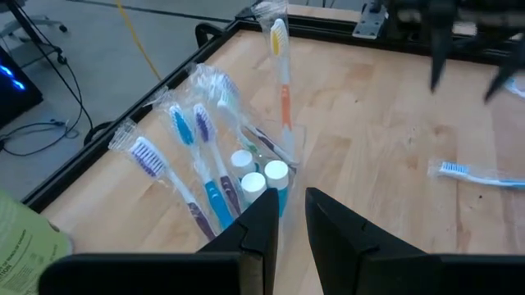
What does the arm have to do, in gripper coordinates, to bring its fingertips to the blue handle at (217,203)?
Left 5.0 centimeters, down 6.2 centimeters, forward 9.7 centimeters.
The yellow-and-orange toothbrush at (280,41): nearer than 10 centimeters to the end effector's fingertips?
Nope.
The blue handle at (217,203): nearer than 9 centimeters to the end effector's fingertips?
Nope.
